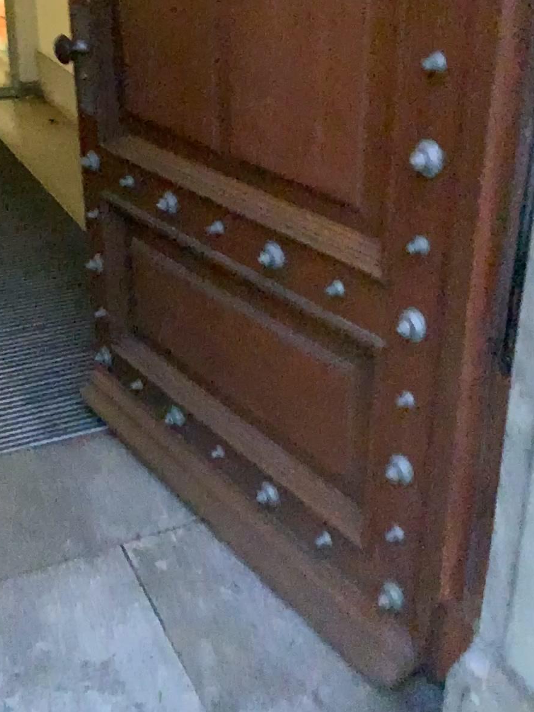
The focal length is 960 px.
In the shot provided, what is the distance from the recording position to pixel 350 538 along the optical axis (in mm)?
2022

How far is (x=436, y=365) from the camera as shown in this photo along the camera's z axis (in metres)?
1.65

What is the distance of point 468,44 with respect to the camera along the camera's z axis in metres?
1.38

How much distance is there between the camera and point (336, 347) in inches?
74.2

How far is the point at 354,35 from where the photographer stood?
1.58m

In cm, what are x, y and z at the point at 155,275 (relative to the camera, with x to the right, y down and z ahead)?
(-28, -21, 245)

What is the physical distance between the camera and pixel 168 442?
2.54 m

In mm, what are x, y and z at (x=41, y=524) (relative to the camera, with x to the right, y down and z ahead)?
(-551, 410, 2403)

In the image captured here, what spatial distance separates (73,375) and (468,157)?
1.90 m

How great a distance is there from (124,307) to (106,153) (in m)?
0.44

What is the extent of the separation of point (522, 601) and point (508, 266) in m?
0.54

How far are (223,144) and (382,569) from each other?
3.05ft

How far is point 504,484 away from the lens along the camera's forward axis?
158 centimetres

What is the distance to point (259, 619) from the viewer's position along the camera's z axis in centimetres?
213

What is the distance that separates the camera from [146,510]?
8.10ft

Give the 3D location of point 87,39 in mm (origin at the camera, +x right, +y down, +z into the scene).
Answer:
(-437, -767, 2279)

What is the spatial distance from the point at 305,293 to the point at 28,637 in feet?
3.03
